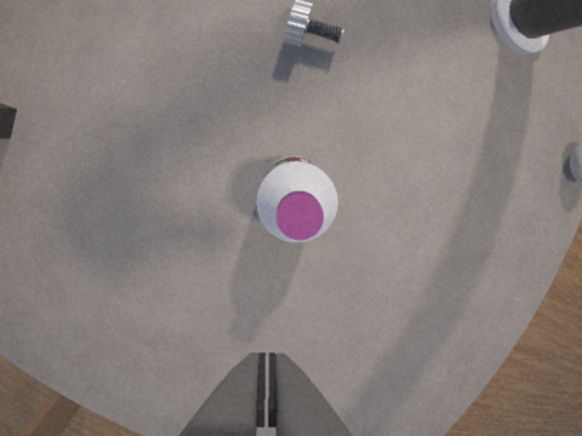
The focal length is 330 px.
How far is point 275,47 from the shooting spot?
1.037ft

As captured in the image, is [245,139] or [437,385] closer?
[245,139]

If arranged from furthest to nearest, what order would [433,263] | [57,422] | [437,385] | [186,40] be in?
[57,422]
[437,385]
[433,263]
[186,40]

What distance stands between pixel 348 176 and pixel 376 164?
0.034 m

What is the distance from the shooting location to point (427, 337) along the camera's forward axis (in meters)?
0.402

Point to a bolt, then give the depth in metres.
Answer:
(301, 24), 0.270 metres

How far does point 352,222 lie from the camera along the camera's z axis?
362 mm

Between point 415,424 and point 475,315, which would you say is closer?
point 475,315

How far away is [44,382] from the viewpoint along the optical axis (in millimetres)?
422

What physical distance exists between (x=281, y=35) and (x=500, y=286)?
418mm

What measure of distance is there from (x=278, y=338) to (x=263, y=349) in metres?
0.026

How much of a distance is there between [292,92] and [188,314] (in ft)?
0.945

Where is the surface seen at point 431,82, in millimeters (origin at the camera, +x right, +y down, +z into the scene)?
(158, -150, 327)

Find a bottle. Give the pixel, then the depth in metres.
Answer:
(298, 205), 0.205 metres

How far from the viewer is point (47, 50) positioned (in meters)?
0.301

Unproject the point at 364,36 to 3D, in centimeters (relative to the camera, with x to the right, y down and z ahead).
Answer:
(8.1, -19.4, 31.4)

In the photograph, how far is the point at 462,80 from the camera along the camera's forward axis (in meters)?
0.326

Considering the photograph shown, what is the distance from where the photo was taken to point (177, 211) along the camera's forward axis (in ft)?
1.165

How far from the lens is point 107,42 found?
306mm
